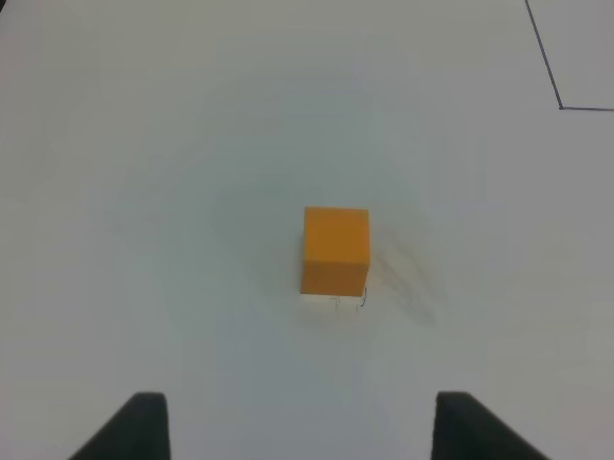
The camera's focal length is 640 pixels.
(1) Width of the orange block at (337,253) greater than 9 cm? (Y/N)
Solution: N
